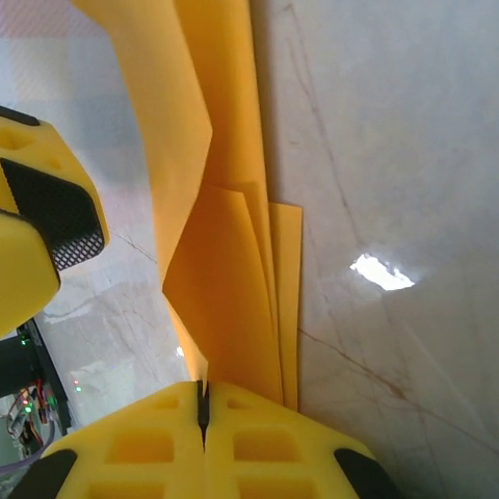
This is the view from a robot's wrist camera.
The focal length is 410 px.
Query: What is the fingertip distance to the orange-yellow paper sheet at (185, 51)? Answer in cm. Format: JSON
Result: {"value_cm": 7.4}
